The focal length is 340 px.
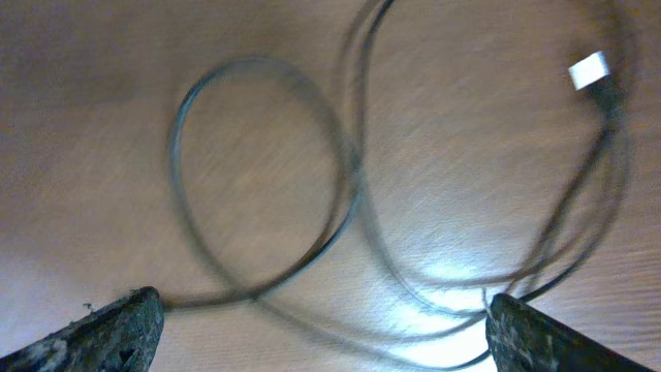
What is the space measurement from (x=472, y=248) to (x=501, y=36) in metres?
0.114

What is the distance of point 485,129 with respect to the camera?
178 millimetres

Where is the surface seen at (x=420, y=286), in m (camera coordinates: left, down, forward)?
(-0.053, 0.058, 0.189)

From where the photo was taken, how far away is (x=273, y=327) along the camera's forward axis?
0.188m

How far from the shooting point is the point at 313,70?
0.555 feet

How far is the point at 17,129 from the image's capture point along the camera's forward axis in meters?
0.165

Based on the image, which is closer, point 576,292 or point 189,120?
point 189,120

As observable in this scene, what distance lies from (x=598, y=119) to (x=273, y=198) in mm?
181

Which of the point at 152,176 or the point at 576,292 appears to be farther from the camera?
the point at 576,292

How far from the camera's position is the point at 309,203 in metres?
0.179

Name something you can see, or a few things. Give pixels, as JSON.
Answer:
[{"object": "loose cables", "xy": [259, 176]}]

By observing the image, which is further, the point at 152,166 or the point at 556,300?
the point at 556,300

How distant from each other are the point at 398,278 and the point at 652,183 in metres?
0.153

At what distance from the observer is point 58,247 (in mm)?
175

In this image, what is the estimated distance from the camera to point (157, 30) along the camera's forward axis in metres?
0.162

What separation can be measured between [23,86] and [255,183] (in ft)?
0.398

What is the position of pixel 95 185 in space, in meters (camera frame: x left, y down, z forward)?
(0.119, 0.000, 0.171)

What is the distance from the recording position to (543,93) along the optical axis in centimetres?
17.7
